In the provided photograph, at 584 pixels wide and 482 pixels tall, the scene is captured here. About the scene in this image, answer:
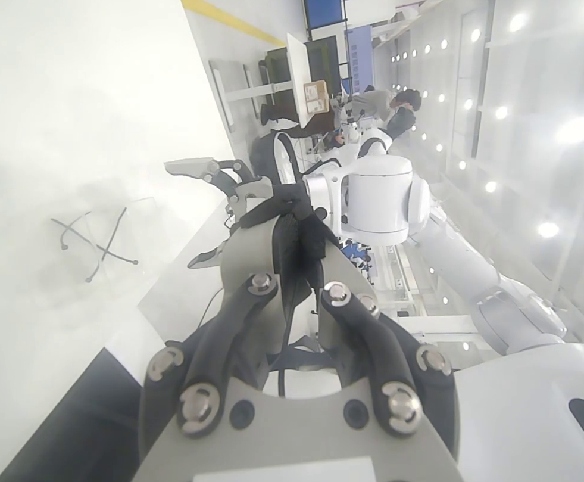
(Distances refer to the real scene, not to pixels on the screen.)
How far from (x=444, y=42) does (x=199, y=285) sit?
6672mm

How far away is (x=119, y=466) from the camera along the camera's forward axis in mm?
601

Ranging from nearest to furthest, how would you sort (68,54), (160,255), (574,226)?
(68,54) < (160,255) < (574,226)

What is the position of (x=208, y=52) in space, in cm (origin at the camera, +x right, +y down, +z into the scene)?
(-58.0, -132.3, 181.4)

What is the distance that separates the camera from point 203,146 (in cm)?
52.6

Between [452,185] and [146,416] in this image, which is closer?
[146,416]

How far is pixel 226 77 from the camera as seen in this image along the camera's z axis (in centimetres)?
203.8

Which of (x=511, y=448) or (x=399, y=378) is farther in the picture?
(x=511, y=448)

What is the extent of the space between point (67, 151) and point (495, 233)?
5741 millimetres

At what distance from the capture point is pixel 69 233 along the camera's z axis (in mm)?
282

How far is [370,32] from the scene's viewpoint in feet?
16.965

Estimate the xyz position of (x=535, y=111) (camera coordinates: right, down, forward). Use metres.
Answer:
(3.492, -1.861, 3.485)

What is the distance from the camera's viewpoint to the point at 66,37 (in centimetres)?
28.7

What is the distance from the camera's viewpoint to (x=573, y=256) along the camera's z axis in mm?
3387

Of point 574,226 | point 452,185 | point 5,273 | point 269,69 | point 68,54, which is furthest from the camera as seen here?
point 452,185

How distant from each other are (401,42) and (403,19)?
1.410ft

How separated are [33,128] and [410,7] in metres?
7.352

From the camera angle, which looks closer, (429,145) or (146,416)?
(146,416)

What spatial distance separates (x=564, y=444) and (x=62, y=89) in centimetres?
65.8

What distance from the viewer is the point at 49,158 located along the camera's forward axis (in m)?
0.267

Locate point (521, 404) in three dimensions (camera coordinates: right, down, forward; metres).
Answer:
(0.291, 0.204, 0.332)

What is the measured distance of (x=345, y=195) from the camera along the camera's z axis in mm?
323

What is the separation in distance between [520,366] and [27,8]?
2.343 feet
